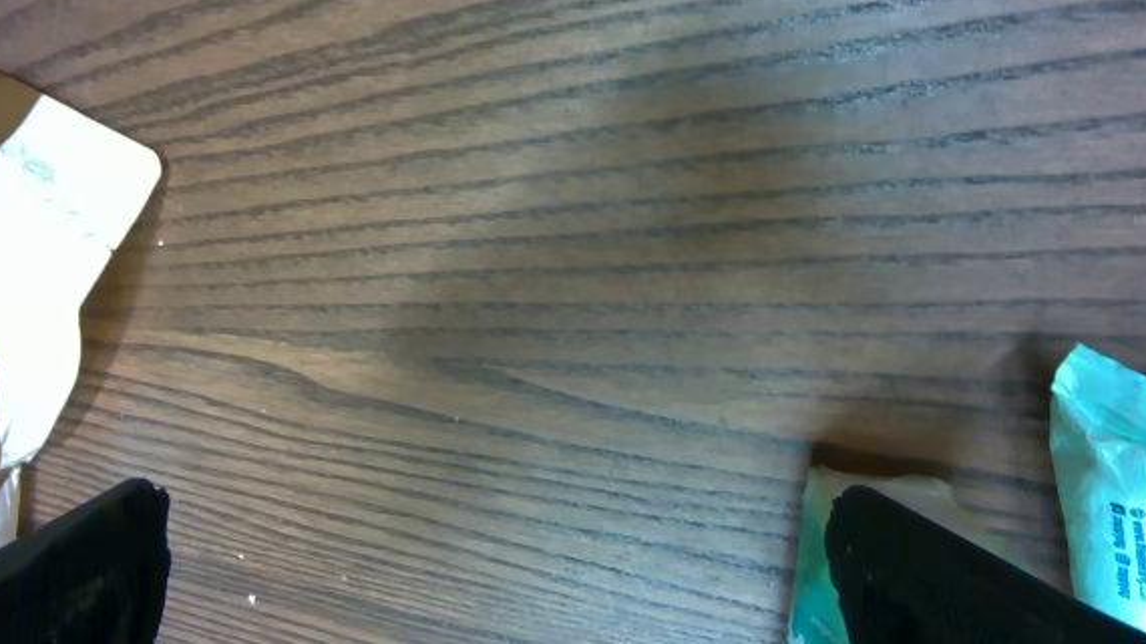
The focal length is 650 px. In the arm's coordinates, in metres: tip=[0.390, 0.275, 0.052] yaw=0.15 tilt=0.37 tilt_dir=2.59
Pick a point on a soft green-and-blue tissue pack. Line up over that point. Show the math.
Soft green-and-blue tissue pack: pixel (1110, 401)
Spot straight below the gripper: (590, 387)
Error right in the image ≈ 0.085 m
Error up in the image ≈ 0.015 m, after correcting for the viewing angle (in raw pixels, the point is below the landing spot)
Image right, in the arm's axes = (cos(yaw), sin(yaw)) = (cos(0.15), sin(0.15)) = (0.989, 0.149)
Image up, in the arm's axes = (-sin(yaw), cos(yaw)) = (-0.149, 0.989)
Move = error right × image right + error up × image up = 0.085 × (0.989, 0.149) + 0.015 × (-0.149, 0.989) = (0.082, 0.028) m
New position = tip + move = (0.390, 0.275) + (0.082, 0.028) = (0.472, 0.303) m
Length of the move = √(0.082² + 0.028²) = 0.087 m
Already lined up (within 0.02 m)? 0.087 ≥ 0.02, so no
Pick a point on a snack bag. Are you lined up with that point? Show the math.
Snack bag: pixel (15, 184)
Spot straight below the gripper: (590, 387)
Error right in the image ≈ -0.152 m
Error up in the image ≈ 0.044 m
Image right, in the arm's axes = (cos(yaw), sin(yaw)) = (cos(0.15), sin(0.15)) = (0.989, 0.149)
Image up, in the arm's axes = (-sin(yaw), cos(yaw)) = (-0.149, 0.989)
Move = error right × image right + error up × image up = -0.152 × (0.989, 0.149) + 0.044 × (-0.149, 0.989) = (-0.157, 0.021) m
New position = tip + move = (0.390, 0.275) + (-0.157, 0.021) = (0.233, 0.296) m
Length of the move = √((-0.157)² + 0.021²) = 0.158 m
Lined up (within 0.02 m)? 0.158 ≥ 0.02, so no
